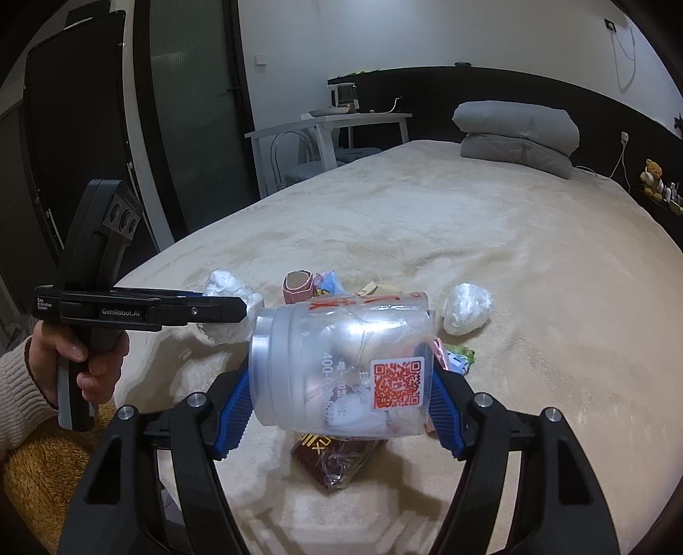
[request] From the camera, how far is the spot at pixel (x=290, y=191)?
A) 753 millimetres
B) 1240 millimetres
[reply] A) 753 millimetres
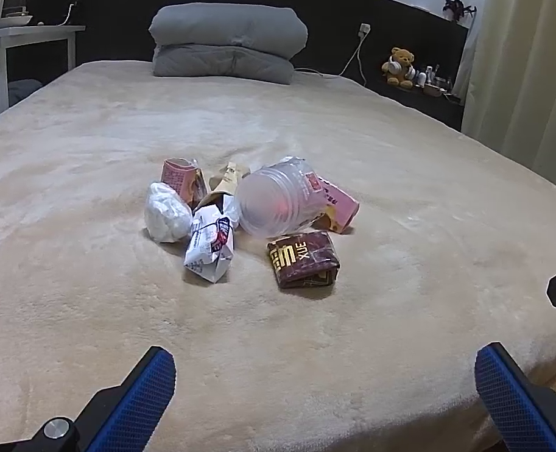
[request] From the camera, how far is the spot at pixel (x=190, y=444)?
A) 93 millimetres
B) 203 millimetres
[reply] B) 203 millimetres
